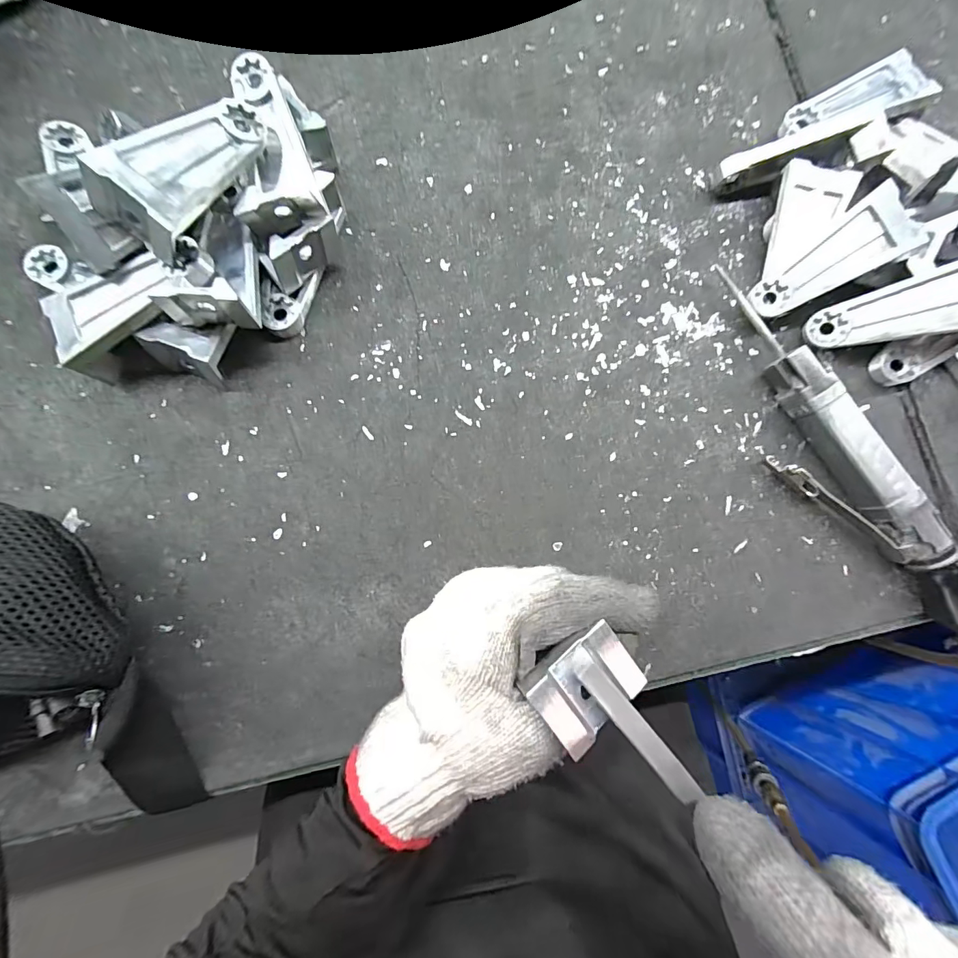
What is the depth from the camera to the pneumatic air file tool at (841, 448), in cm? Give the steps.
Edge pixels: (719, 266), (957, 634)
Real size across the view: about 27.2 cm
Size in the image = sqrt((957 - 719)^2 + (634 - 266)^2) = 438 px
Focal length: about 450 px
Depth = focal length * real size / size in the image = 450 * 27.2 / 438 = 27.9 cm
